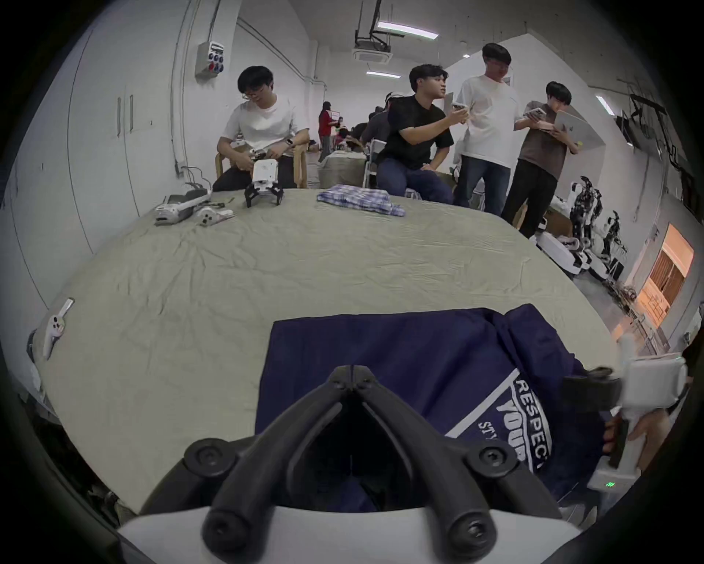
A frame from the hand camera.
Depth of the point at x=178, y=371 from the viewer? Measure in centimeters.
About 21.7 cm from the camera.

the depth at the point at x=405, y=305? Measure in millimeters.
370 mm or so.

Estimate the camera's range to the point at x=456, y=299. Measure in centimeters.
Estimated at 39.7 cm.

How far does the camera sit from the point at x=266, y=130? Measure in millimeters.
It's roughly 1007 mm from the lens.

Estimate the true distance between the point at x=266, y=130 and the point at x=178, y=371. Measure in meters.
It's about 1.370 m.

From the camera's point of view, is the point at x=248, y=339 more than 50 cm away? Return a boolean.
false

